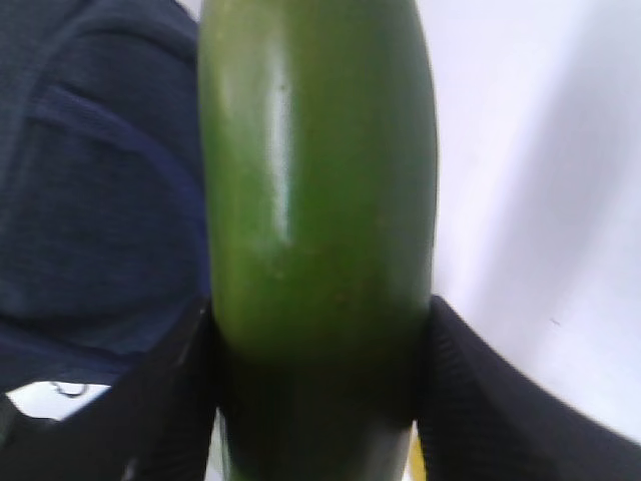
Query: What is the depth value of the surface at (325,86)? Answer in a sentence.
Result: The range from the camera to the surface at (325,86) is 0.077 m.
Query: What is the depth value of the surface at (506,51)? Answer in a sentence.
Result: The range from the camera to the surface at (506,51) is 0.300 m.
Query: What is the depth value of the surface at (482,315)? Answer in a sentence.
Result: The range from the camera to the surface at (482,315) is 0.286 m.
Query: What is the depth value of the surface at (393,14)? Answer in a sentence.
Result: The range from the camera to the surface at (393,14) is 0.079 m.
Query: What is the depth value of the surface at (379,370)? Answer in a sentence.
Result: The range from the camera to the surface at (379,370) is 0.095 m.
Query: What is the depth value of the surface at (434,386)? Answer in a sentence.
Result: The range from the camera to the surface at (434,386) is 0.098 m.
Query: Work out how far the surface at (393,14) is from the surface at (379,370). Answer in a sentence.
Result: The Euclidean distance from the surface at (393,14) to the surface at (379,370) measures 0.064 m.
